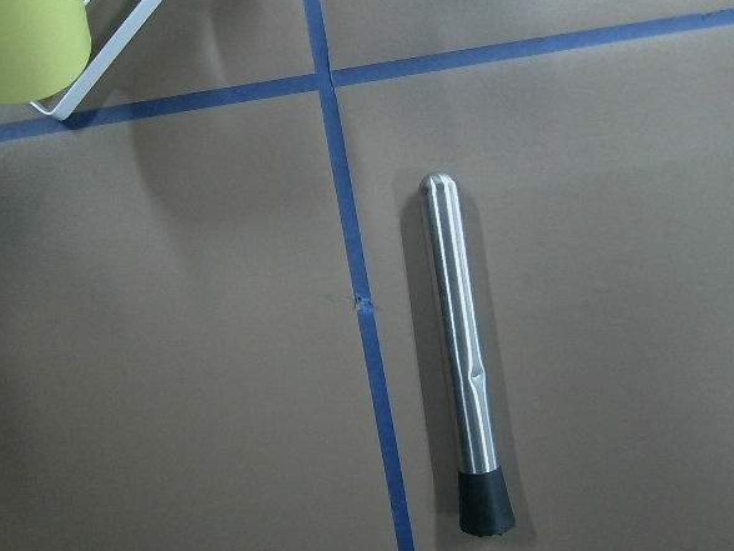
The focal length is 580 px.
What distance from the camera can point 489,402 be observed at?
0.342 metres

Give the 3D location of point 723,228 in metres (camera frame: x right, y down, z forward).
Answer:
(0.220, -0.029, 0.353)

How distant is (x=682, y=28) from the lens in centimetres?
35.1

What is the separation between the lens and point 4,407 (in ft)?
1.128

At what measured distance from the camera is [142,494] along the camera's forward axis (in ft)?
1.138

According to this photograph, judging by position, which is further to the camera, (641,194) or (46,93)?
(641,194)

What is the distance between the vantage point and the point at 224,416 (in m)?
0.347

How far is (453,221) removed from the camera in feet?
1.108

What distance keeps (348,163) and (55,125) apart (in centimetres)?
17.2

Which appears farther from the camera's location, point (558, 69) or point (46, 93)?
point (558, 69)

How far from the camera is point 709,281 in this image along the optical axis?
0.354m

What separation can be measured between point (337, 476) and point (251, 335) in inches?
3.92

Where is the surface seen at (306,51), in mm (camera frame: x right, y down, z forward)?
(-36, -132, 346)

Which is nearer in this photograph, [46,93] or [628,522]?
[46,93]

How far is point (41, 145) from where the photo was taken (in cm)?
34.2

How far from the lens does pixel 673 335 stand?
0.354 m

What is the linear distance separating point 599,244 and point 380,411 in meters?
0.168

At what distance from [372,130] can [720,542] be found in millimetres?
335

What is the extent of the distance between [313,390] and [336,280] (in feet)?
0.221

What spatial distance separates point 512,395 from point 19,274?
30.1 cm

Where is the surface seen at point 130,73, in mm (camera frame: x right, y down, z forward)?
(-138, -118, 343)
